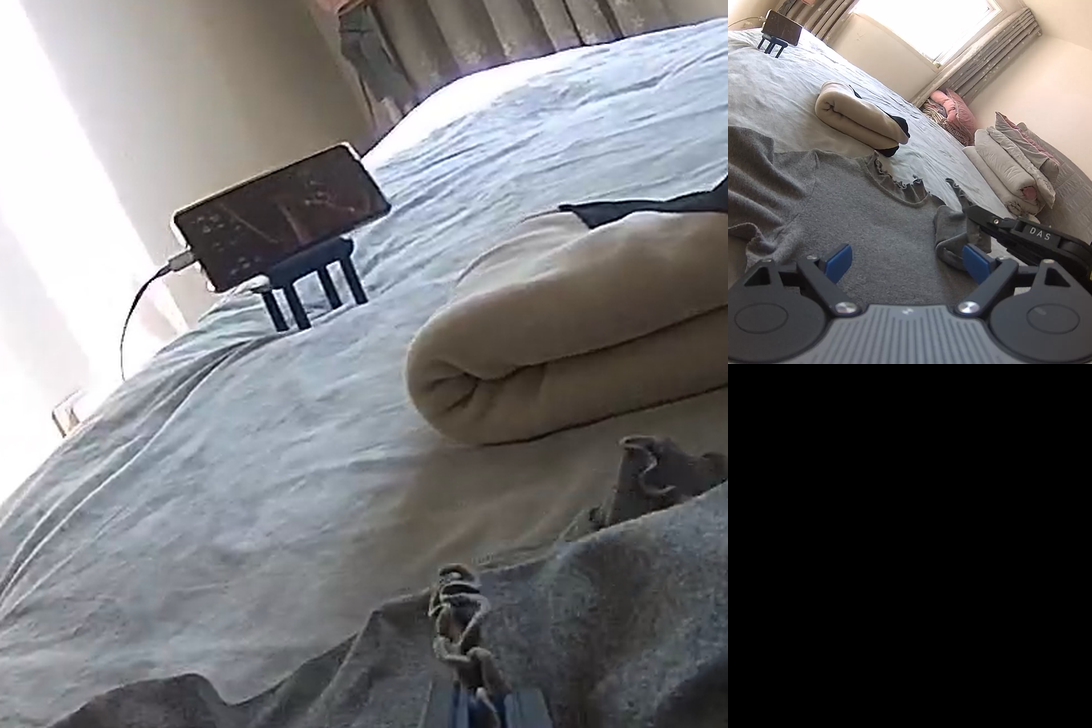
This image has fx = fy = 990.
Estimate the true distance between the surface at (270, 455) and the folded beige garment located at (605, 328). 0.213 m
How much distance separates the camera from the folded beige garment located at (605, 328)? 0.373 m
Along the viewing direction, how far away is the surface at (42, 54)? 1.670 m
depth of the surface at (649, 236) 0.363 m
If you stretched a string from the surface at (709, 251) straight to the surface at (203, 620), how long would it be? 0.245 m
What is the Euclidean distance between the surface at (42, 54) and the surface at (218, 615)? 1.535 m
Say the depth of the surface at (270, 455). 0.520 m
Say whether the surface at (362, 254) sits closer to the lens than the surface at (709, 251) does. nope
